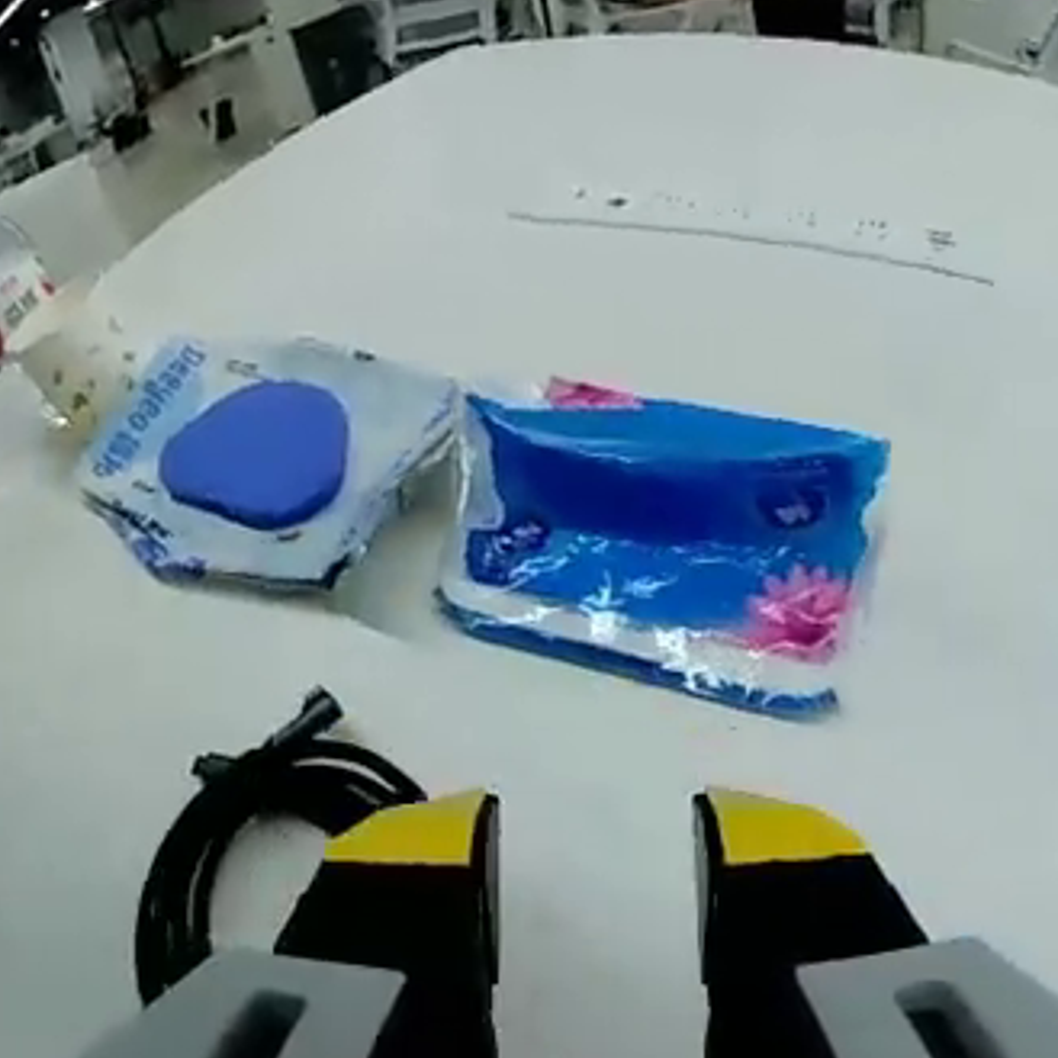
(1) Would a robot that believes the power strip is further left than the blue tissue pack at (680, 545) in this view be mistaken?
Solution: Yes.
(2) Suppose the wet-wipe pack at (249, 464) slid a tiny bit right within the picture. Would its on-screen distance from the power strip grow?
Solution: No.
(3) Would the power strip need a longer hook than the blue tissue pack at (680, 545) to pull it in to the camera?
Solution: Yes.
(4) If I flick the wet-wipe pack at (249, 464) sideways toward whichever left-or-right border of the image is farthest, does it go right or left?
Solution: Right.
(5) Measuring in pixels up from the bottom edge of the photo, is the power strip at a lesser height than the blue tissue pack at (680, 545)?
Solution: No.
